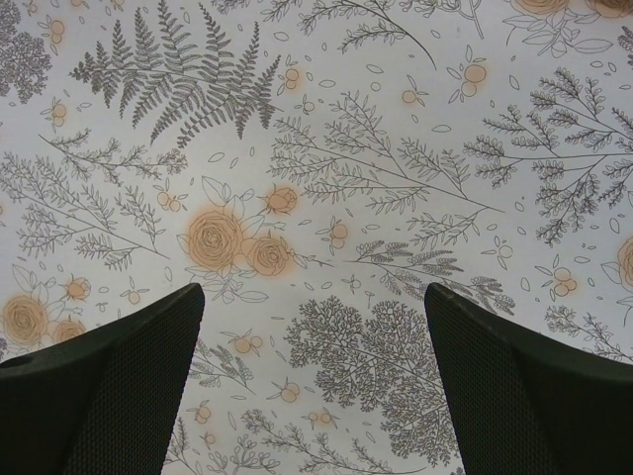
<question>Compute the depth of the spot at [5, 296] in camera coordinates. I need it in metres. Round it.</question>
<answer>0.30 m</answer>
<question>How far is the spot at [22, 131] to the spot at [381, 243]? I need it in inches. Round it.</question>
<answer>11 in</answer>
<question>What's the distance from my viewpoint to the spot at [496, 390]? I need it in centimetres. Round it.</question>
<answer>9 cm</answer>
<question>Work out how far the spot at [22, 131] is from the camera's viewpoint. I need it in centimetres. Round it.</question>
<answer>29 cm</answer>
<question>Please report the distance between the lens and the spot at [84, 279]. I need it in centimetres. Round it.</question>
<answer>29 cm</answer>
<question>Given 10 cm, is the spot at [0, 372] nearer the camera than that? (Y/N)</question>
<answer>Y</answer>
